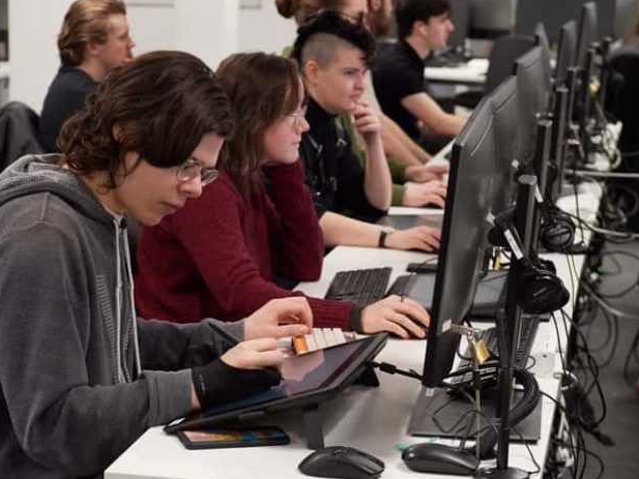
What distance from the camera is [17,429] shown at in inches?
69.9

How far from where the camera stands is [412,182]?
14.1 ft

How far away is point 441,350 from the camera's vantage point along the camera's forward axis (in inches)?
70.3

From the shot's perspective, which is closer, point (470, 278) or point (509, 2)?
point (470, 278)

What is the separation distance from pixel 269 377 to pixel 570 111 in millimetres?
1995

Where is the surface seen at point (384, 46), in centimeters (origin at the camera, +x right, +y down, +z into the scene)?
(27, -80, 532)

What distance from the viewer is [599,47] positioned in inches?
205

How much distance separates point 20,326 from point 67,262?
0.37ft

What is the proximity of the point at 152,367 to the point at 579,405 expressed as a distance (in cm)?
173

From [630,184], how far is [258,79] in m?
4.07

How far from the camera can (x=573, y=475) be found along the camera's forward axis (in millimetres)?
2798

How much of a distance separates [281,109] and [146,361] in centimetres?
66

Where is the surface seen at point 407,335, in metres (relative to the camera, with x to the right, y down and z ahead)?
(0.16, 0.18, 2.36)

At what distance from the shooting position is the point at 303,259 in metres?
2.90

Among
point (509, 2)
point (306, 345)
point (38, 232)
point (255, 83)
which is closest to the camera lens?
point (38, 232)

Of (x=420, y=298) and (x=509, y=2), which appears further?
(x=509, y=2)

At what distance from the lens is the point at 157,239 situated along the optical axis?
2.53 meters

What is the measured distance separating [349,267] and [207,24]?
370 centimetres

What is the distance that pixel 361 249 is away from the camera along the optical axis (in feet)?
10.7

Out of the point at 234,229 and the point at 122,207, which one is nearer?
the point at 122,207

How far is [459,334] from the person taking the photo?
1.88m

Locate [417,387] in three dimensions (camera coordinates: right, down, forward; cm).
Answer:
(16, 25, 214)

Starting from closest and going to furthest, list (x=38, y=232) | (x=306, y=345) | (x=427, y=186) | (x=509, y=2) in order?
(x=38, y=232)
(x=306, y=345)
(x=427, y=186)
(x=509, y=2)
